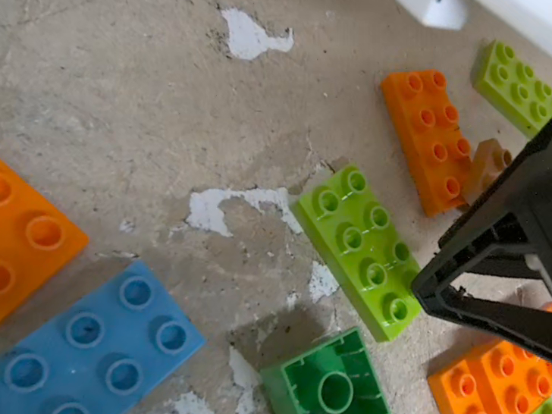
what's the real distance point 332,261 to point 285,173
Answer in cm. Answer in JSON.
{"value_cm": 3.8}
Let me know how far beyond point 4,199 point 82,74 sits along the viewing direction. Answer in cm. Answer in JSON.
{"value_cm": 3.0}
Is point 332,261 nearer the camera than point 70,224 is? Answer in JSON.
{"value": false}
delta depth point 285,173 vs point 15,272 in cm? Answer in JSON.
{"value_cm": 5.3}
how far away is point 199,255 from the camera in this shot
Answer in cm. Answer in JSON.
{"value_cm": 18.6}
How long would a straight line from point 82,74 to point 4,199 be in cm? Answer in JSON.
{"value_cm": 5.0}
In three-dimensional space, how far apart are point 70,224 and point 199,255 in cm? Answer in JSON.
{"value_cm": 3.9}
